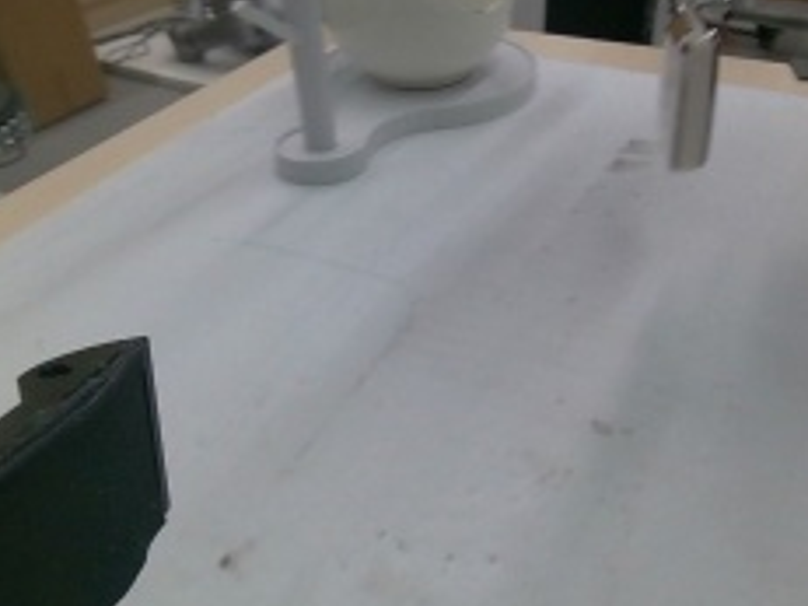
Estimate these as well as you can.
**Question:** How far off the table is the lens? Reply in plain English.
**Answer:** The lens's height over the table is 21.8 cm.

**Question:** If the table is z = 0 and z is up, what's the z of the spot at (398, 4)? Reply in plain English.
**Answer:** Relative to the table, the height of the spot at (398, 4) is 7.9 cm.

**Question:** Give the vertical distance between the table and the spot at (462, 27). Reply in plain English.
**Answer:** Relative to the table, the height of the spot at (462, 27) is 6.1 cm.

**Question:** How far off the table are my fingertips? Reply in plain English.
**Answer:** The fingertips are 14.1 cm off the table.

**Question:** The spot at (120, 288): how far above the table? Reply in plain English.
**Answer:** Measured up from the table, the spot at (120, 288) is at 0.0 cm.

